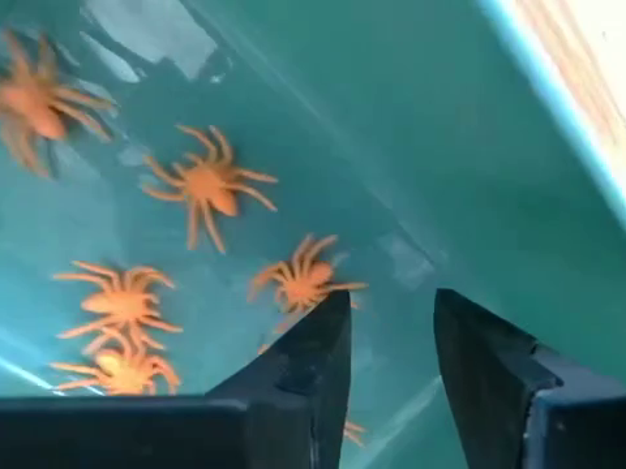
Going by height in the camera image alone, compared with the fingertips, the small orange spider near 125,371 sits lower.
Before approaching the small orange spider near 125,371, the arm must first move 0.08m left and 0.03m down.
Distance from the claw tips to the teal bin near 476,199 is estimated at 0.03m.
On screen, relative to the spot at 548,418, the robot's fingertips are higher.
